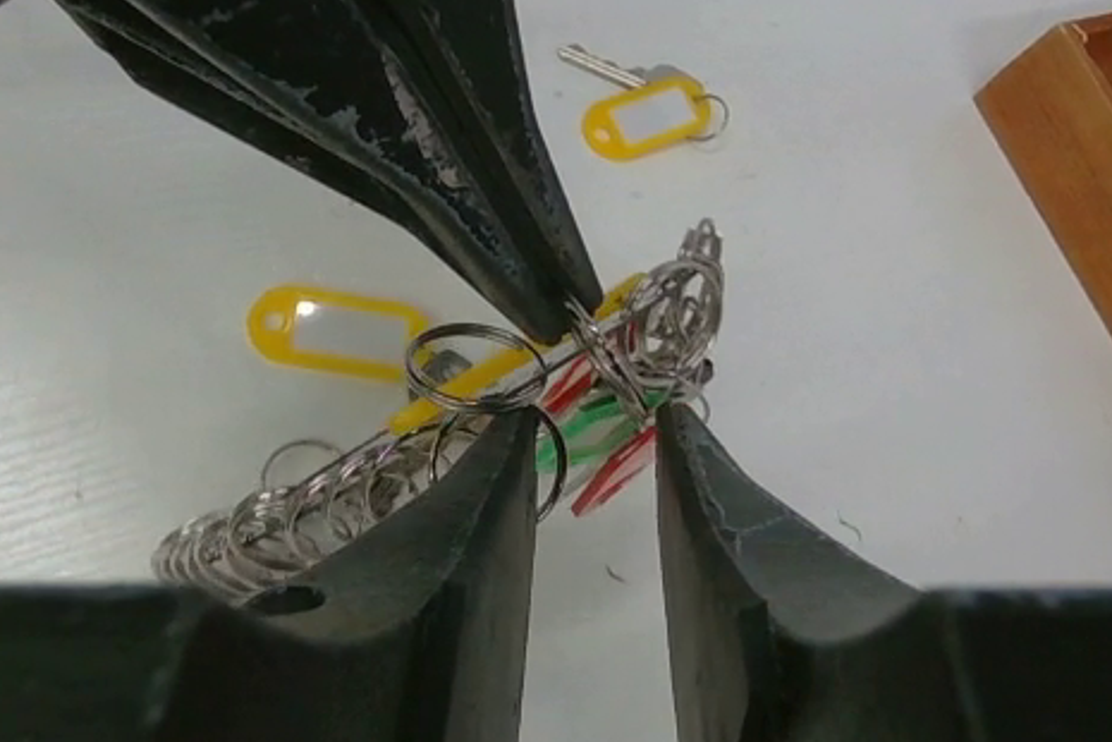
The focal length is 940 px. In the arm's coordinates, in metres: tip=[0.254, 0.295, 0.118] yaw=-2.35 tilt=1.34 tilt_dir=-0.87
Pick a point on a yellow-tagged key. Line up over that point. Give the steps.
Yellow-tagged key: at (646, 116)
Where the gripper would land: (593, 423)
Offset right in the image ≈ 0.054 m
Offset up in the image ≈ 0.145 m
Image right, in the arm's axes = (cos(yaw), sin(yaw)) = (cos(-2.35), sin(-2.35)) = (-0.703, -0.711)
Image up, in the arm's axes = (-sin(yaw), cos(yaw)) = (0.711, -0.703)
Move = offset right × image right + offset up × image up = 0.054 × (-0.703, -0.711) + 0.145 × (0.711, -0.703) = (0.065, -0.140) m
New position = tip + move = (0.254, 0.295) + (0.065, -0.140) = (0.319, 0.155) m
Length of the move = √(0.065² + (-0.140)²) = 0.154 m
Lined up before moving (within 0.02 m)? 0.154 ≥ 0.02, so no
